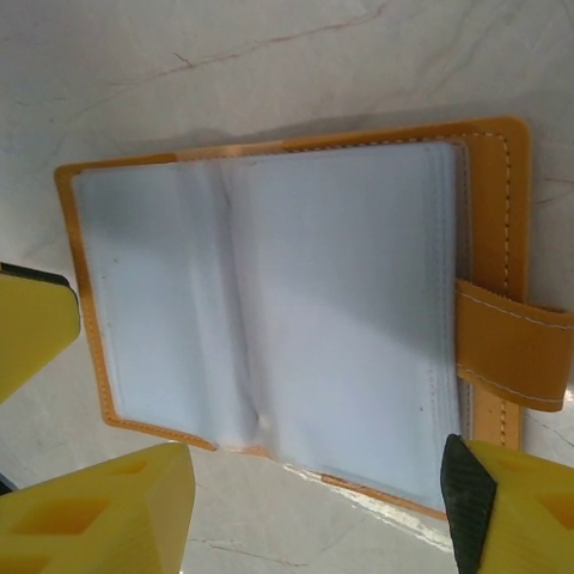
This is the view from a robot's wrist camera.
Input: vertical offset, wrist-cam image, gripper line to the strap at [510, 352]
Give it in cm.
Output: up 1.8 cm
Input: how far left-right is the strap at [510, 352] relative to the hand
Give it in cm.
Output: right 3.9 cm
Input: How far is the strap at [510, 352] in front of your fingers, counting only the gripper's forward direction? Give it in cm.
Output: 1.4 cm
